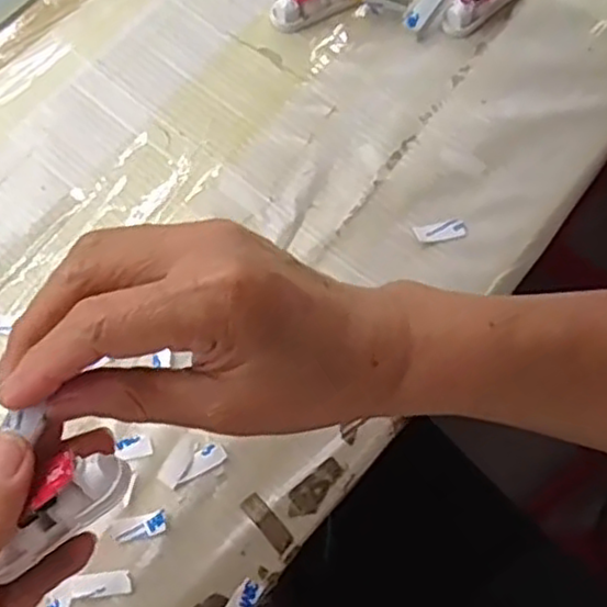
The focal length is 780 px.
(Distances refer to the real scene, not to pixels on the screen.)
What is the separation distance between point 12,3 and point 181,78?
11.7 cm

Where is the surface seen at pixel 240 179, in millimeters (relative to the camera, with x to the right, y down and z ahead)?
(-35, -68, 430)

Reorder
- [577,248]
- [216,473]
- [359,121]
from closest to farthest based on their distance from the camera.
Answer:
1. [216,473]
2. [359,121]
3. [577,248]

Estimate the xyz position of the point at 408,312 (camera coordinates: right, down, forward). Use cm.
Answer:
(3.8, 0.3, 29.1)

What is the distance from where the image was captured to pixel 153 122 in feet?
1.445

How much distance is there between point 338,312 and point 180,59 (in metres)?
0.254

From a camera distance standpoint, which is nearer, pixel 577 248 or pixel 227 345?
pixel 227 345

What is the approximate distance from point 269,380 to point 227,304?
32 mm

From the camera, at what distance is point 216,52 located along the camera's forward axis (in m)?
0.463

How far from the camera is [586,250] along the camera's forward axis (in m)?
1.144

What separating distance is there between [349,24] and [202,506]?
0.983 ft

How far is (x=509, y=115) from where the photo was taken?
45.7 cm

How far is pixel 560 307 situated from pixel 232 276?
0.458ft

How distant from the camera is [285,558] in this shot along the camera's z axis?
13.97 inches

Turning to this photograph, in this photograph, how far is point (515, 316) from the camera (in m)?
0.298

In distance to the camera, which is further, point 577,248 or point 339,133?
point 577,248

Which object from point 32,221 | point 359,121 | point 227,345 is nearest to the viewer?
point 227,345

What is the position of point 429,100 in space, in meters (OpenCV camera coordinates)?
(0.072, -0.116, 0.461)

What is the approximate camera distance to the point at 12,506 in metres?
0.244

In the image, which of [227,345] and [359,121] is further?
[359,121]

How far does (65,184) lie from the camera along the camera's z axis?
1.373 feet

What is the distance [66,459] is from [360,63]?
1.013ft

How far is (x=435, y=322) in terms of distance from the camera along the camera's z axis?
292 mm
